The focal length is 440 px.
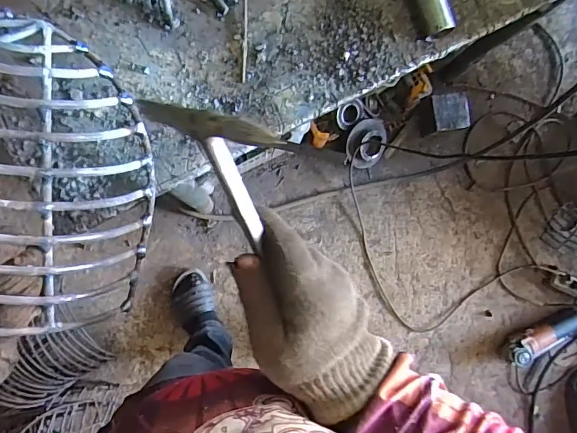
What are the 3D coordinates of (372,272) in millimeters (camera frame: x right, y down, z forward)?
(243, 162, 1261)

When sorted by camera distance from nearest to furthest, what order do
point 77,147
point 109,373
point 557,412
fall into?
1. point 77,147
2. point 109,373
3. point 557,412

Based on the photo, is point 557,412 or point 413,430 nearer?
point 413,430

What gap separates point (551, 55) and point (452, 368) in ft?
3.121

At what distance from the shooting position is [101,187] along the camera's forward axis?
1.079 ft

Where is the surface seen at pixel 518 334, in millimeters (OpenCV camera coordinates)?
(659, 339, 1256)

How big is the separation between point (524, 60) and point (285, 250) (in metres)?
1.310

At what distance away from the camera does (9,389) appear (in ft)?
3.265

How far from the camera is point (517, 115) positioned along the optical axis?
1.265m

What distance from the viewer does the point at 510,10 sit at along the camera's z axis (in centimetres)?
37.1

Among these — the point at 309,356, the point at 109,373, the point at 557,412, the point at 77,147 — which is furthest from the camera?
the point at 557,412

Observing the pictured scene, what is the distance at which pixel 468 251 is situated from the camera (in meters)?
1.271

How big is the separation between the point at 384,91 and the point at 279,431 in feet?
3.544

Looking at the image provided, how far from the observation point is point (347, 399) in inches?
11.40

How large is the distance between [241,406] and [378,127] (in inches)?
38.89

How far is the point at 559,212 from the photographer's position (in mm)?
1269

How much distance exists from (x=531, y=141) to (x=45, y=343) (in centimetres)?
141.4

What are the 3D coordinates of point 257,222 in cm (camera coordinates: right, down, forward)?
(-1.9, 0.4, 27.3)

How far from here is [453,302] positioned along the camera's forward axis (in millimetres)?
1275

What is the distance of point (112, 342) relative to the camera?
1.186 meters

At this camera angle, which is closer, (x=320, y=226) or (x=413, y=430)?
(x=413, y=430)

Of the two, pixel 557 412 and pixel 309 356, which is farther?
pixel 557 412

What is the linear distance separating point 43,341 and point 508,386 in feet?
4.190
